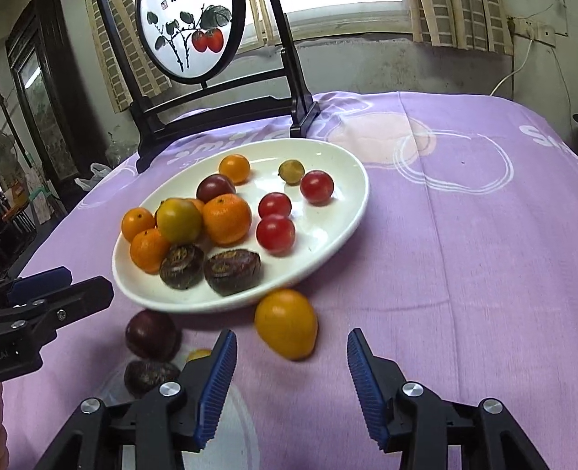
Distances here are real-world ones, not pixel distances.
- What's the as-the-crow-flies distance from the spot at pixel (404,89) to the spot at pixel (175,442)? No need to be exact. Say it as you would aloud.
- one hundred thirteen centimetres
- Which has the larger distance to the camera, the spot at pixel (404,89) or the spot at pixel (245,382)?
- the spot at pixel (404,89)
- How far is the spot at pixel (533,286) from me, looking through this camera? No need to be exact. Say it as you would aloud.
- fourteen centimetres
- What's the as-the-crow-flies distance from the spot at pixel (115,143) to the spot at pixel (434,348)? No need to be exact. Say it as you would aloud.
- one hundred seventy-nine centimetres
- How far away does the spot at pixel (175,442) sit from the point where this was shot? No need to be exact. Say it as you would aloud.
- five centimetres
